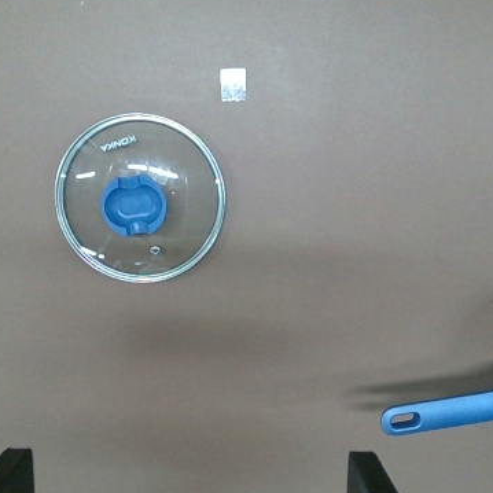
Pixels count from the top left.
In reality, the blue knob at pixel (132,202) is 6.0cm wide.
